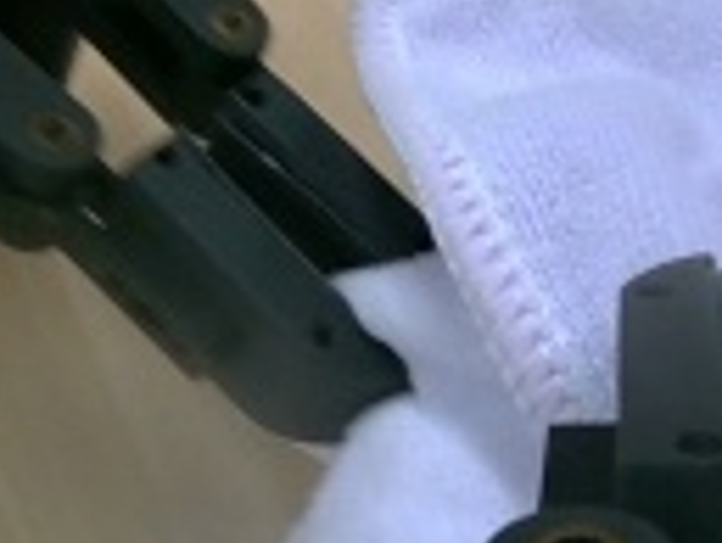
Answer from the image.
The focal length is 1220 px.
The nearer to the camera, of the surface at (551, 254) and the surface at (260, 417), is the surface at (551, 254).
The image puts the surface at (713, 81) at a depth of 160 mm.
Measured from the camera, the surface at (349, 92) is 269 mm away.
In this image, the depth of the surface at (444, 69) is roughly 156 mm.
The surface at (523, 19) appears at a camera distance of 163 mm.
The direct distance between the surface at (444, 69) and the surface at (260, 417) works out to 49 mm.
The camera is separated from the surface at (64, 181) by 149 mm.
In the real scene, the surface at (523, 19) and the surface at (713, 81) are separated by 27 mm, point to point.
